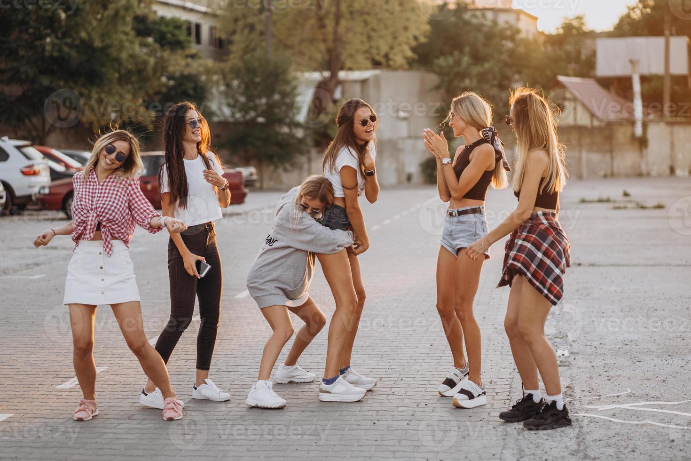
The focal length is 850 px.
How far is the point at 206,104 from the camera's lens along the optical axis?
41969 mm

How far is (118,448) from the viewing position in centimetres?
474

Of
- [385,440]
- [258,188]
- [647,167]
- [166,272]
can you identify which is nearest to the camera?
[385,440]

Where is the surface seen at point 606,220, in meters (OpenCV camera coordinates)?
(6.25, -0.24, 20.34)

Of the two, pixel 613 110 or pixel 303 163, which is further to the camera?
pixel 613 110

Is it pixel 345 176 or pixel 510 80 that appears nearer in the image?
pixel 345 176

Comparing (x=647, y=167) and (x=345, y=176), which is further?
(x=647, y=167)

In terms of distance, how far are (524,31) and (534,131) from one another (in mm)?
77084

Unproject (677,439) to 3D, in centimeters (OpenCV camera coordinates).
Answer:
(181, 114, 464)

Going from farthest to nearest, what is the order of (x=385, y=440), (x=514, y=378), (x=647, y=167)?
(x=647, y=167) > (x=514, y=378) > (x=385, y=440)

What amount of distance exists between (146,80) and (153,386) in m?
29.4

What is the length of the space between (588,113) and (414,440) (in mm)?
48307

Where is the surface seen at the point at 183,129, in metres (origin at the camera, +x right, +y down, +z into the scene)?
(-1.06, -0.66, 5.58)

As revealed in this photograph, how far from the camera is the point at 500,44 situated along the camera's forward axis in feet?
172

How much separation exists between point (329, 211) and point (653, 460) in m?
2.48

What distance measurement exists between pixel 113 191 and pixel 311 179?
1.25 meters

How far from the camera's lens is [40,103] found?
1176 inches

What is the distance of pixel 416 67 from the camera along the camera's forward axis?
55250 millimetres

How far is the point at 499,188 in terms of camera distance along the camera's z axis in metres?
5.88

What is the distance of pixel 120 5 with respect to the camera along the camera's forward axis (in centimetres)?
2927

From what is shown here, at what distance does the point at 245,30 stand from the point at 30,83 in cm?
2251

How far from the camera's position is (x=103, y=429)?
16.7 feet

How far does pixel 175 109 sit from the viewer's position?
5645 mm
